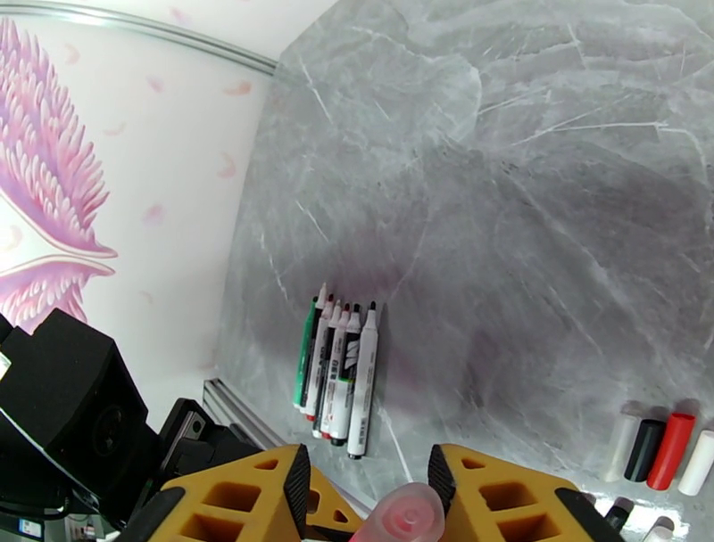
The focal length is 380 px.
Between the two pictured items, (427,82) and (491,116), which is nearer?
(491,116)

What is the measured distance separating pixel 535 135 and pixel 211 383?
2.371ft

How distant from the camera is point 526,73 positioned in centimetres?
23.4

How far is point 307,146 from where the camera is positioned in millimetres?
503

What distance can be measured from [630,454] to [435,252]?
0.20 metres

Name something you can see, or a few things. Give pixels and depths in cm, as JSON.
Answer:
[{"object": "pink pen cap", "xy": [401, 521], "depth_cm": 7.3}]

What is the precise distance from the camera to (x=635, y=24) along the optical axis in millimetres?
156

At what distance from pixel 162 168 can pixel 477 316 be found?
0.69m

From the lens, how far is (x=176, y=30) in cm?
61.0

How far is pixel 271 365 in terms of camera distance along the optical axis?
0.48 m

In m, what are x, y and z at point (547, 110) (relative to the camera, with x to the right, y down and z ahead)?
(0.124, -0.111, 0.218)

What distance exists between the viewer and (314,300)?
39.8 centimetres

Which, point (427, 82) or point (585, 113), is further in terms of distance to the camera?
point (427, 82)

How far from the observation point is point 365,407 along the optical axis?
12.11 inches

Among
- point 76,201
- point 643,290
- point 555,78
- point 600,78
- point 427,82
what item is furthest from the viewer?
point 76,201

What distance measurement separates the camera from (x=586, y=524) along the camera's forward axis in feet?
0.15

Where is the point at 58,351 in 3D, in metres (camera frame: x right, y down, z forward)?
(-0.087, 0.022, 0.075)

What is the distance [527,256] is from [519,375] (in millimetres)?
74
